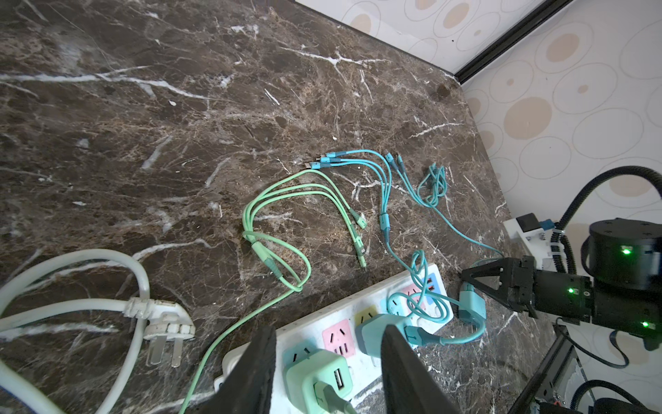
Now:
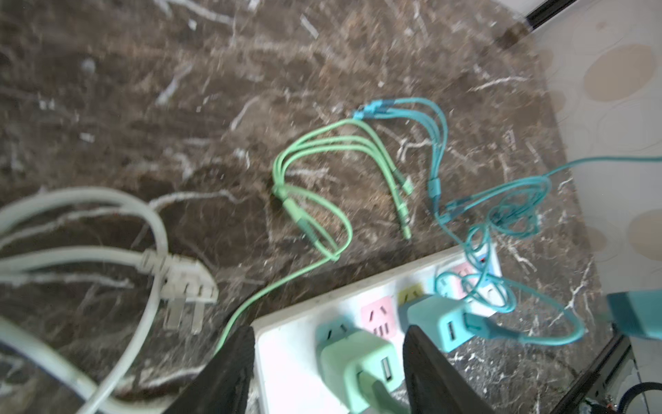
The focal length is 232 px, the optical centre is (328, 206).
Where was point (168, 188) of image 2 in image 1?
[150, 241]
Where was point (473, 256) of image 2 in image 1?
[417, 278]
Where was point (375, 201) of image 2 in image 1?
[334, 236]
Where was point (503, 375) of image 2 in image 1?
[459, 383]
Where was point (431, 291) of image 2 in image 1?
[384, 311]
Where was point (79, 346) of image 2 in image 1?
[65, 391]
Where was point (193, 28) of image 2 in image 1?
[174, 106]
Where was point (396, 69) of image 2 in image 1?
[347, 125]
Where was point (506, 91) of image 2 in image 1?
[442, 135]
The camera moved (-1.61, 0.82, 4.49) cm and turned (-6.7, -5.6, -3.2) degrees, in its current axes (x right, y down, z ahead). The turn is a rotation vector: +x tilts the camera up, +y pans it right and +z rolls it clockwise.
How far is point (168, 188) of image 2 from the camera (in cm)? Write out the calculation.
Same point in image 1: (150, 241)
Lens distortion: small
With the camera's turn undone = (150, 241) rotated by (6.7, 5.6, 3.2) degrees = (184, 204)
Shift in x = 184 − 168 = 16 px
Pixels from centre = 184 − 328 = -144 px
Depth = (focal length × move right − pixels from centre × move ahead) ÷ shift = (232 × (-1.61) − (-144) × 4.49) ÷ 16 = (-373.52 − (-646.56)) ÷ 16 = 273.04 ÷ 16 = 17.1 cm
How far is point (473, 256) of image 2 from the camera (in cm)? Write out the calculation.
Same point in image 1: (417, 278)
Lens distortion: small
With the camera's turn undone = (417, 278) rotated by (6.7, 5.6, 3.2) degrees = (437, 257)
Shift in x = 437 − 473 = -36 px
Pixels from centre = 437 − 328 = 109 px
Depth = (focal length × move right − pixels from centre × move ahead) ÷ shift = (232 × (-1.61) − 109 × 4.49) ÷ (-36) = (-373.52 − 489.41) ÷ (-36) = -862.93 ÷ (-36) = 24.0 cm
